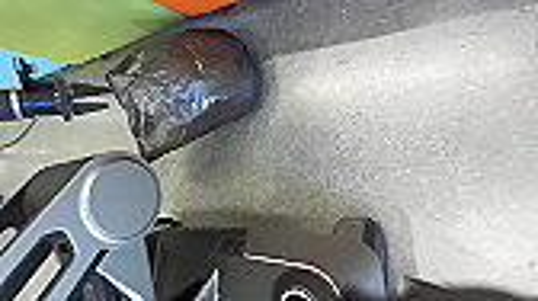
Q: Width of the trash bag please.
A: approx. 28.4 centimetres
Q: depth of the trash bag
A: approx. 60.1 centimetres
